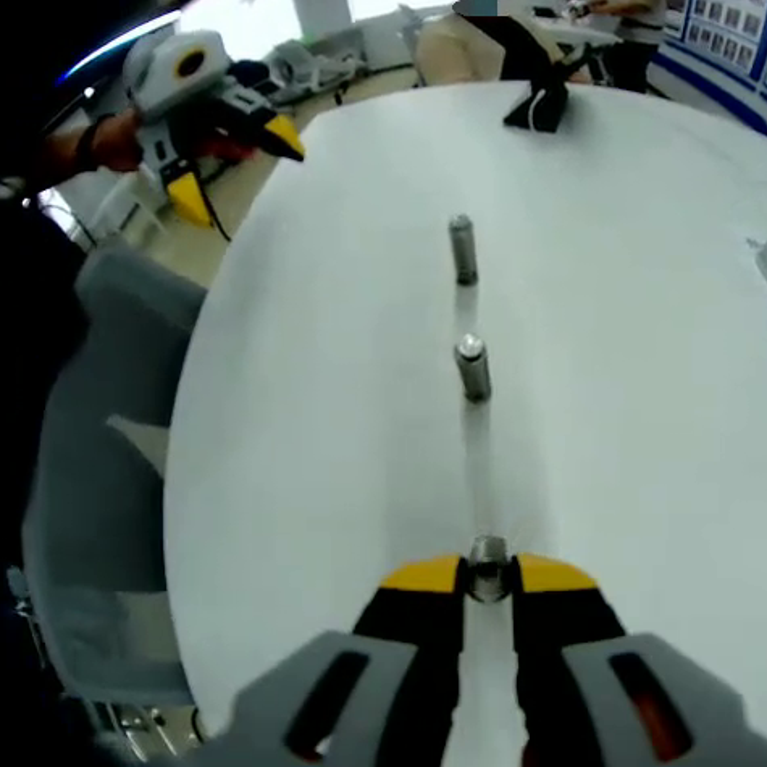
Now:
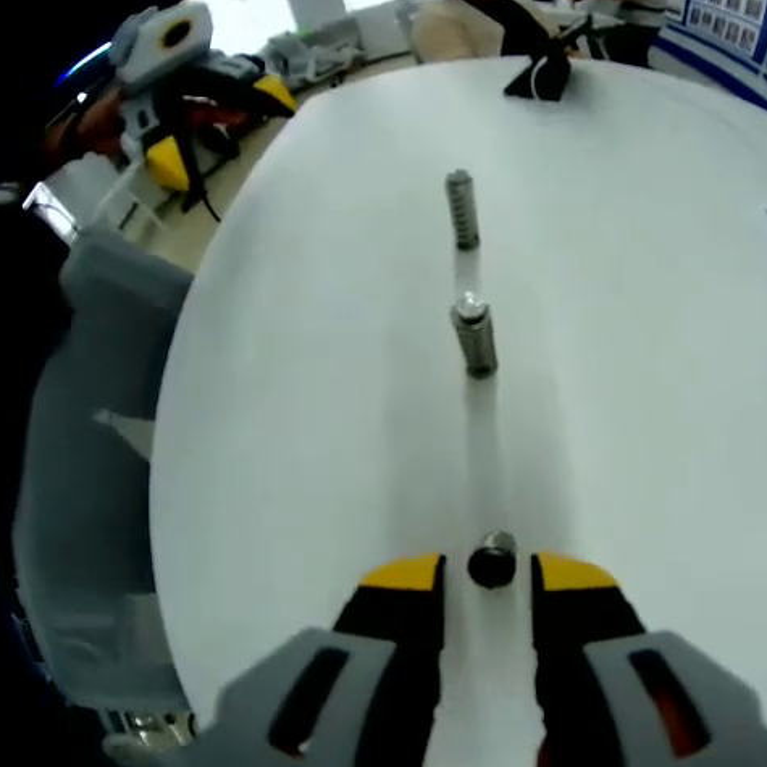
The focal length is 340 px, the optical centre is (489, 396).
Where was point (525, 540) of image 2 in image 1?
[513, 544]
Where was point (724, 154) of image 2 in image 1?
[714, 178]
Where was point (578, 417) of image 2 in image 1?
[563, 437]
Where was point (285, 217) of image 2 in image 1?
[294, 242]
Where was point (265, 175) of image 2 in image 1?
[274, 197]
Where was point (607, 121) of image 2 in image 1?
[601, 150]
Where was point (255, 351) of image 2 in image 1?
[268, 371]
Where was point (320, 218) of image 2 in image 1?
[328, 246]
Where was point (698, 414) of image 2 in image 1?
[675, 433]
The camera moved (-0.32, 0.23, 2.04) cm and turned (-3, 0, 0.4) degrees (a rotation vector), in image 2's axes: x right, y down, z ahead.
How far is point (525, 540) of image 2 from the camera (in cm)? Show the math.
In image 1: (513, 544)
Lens distortion: too large to triangulate
Depth ≈ 15.1 cm
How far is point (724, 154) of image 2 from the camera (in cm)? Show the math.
In image 1: (714, 178)
Lens distortion: too large to triangulate
Depth ≈ 25.7 cm
